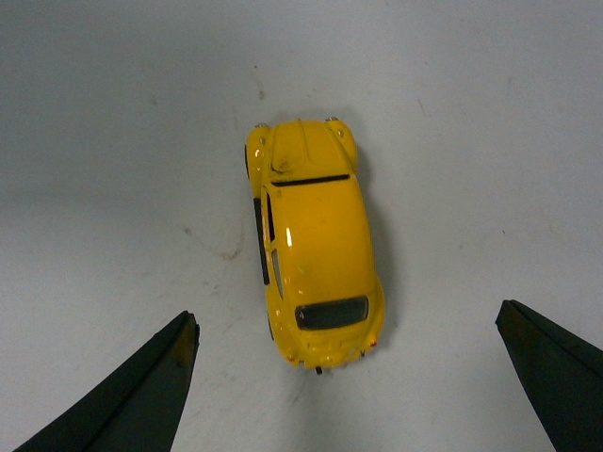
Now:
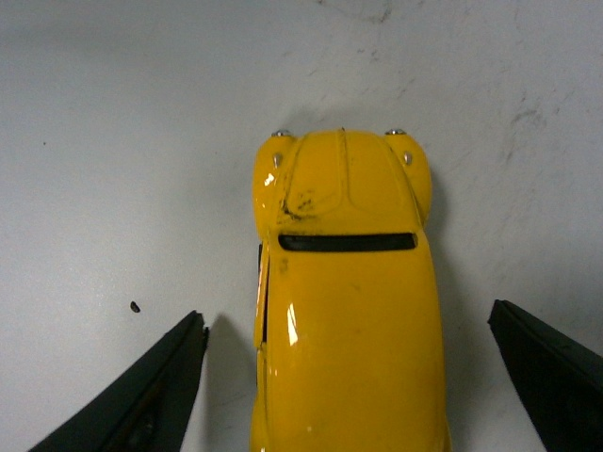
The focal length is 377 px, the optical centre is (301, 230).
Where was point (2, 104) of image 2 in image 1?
out of view
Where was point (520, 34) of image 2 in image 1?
hidden
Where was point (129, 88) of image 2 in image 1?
[10, 280]
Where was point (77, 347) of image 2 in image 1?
out of view
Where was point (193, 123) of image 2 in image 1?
[55, 324]
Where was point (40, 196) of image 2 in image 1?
out of view
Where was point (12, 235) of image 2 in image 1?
out of view
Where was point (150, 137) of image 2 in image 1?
[16, 330]
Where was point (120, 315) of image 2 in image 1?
out of view
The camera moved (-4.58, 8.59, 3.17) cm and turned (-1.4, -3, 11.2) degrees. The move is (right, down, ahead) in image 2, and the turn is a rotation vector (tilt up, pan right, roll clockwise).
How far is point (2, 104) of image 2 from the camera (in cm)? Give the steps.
In image 1: out of view, so can't triangulate
Depth by eye ≈ 12.3 cm
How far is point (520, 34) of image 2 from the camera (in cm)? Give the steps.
In image 1: hidden, so can't triangulate
Depth by eye ≈ 13.9 cm
